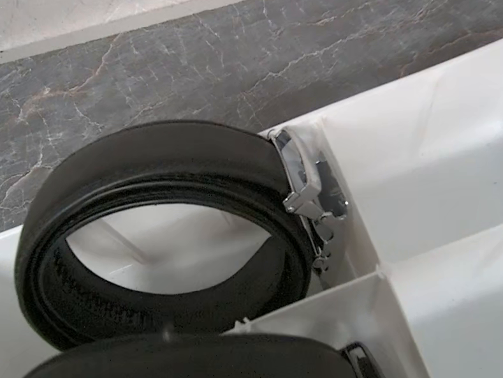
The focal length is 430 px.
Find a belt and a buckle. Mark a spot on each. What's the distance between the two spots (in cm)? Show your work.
Belt: pixel (187, 160), depth ≈ 16.7 cm
Buckle: pixel (315, 200), depth ≈ 18.2 cm
Difference across the image ≈ 5.3 cm
Depth difference = 18.2 − 16.7 = 1.5 cm
Total distance = √(difference across the image² + depth difference²) = √(5.3² + 1.5²) = 5.5 cm
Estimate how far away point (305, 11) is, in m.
0.351
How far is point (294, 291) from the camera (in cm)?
20.7
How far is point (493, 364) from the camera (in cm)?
22.1
